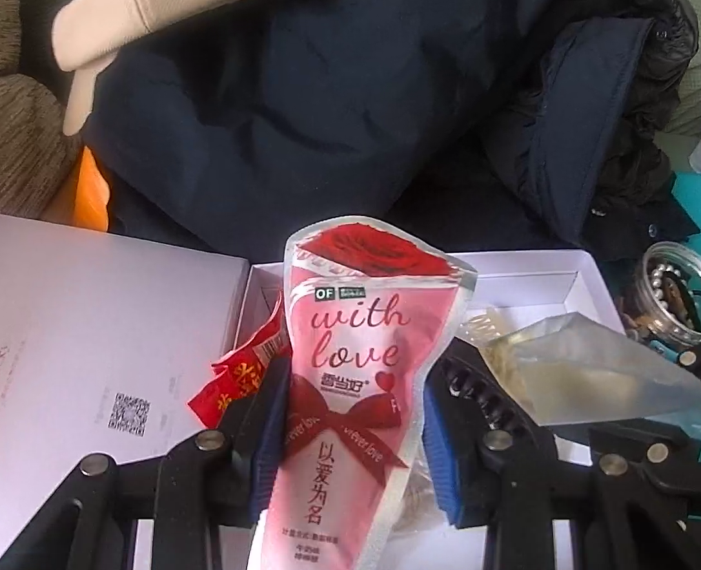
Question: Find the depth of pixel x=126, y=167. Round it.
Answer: approximately 19 centimetres

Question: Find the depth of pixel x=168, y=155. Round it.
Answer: approximately 18 centimetres

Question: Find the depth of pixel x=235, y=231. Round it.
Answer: approximately 21 centimetres

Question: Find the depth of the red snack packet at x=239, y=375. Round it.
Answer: approximately 19 centimetres

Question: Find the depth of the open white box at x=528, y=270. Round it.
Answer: approximately 24 centimetres

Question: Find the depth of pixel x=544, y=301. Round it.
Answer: approximately 26 centimetres

